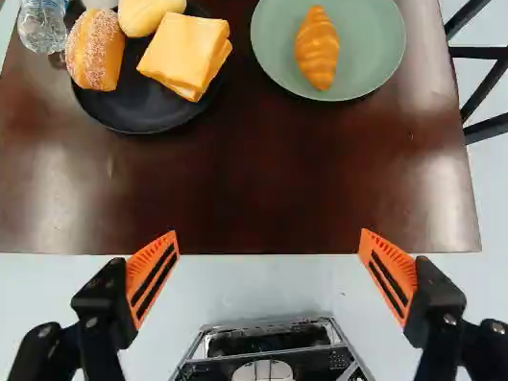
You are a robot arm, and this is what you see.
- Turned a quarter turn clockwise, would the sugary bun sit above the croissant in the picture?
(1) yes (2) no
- (1)
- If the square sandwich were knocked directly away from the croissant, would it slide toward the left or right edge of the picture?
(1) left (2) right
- (1)
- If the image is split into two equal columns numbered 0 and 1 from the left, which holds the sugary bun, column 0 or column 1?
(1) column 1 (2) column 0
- (2)
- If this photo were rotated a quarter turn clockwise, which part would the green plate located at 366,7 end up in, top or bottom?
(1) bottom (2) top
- (1)
